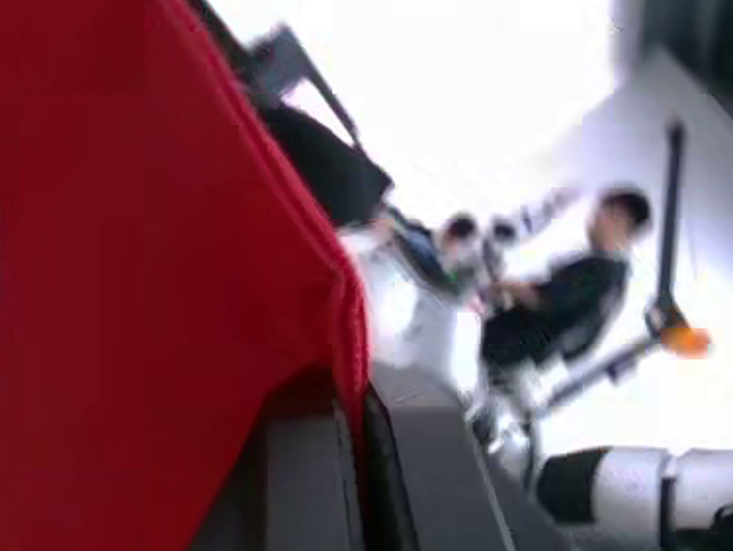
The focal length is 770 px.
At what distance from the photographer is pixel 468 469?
0.072m

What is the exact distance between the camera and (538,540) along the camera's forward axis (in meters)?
0.068

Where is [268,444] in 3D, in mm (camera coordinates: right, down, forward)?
(-9, 16, 71)

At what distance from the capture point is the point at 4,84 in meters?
0.098

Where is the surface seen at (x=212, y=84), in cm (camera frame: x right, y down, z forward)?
(-1.6, -2.0, 8.1)

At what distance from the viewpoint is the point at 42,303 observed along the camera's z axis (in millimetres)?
107

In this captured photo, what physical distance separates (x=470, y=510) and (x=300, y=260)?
0.030 meters

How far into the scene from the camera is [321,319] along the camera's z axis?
83mm

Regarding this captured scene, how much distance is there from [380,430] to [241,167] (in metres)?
0.032

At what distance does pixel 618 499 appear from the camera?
435 mm

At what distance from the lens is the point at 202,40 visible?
0.083 metres

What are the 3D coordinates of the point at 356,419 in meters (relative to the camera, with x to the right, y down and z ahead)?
(-0.001, 0.015, 0.080)

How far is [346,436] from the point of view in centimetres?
7.3

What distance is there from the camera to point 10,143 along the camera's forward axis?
10.0 cm
